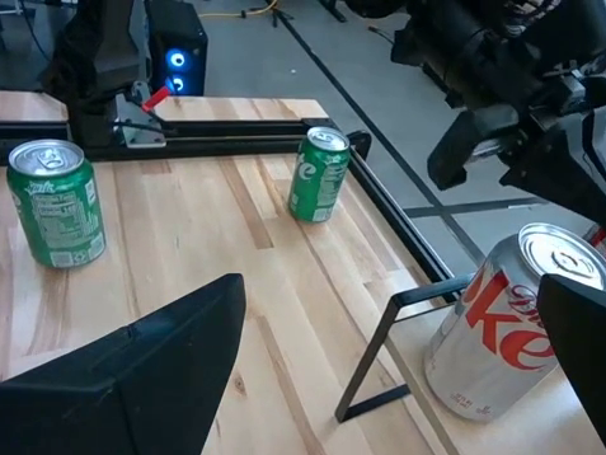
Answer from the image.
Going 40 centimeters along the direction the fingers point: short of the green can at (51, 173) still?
no
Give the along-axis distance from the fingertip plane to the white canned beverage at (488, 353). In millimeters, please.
88 millimeters
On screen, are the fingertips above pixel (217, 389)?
yes
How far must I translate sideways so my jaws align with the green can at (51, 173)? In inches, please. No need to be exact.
11 inches left
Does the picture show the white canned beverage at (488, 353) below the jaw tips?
yes
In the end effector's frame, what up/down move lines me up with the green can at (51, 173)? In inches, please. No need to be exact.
1 inch down
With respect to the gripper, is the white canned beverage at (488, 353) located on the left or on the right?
right
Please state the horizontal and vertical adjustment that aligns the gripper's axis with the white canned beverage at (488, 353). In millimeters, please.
56 millimeters right, then 88 millimeters down
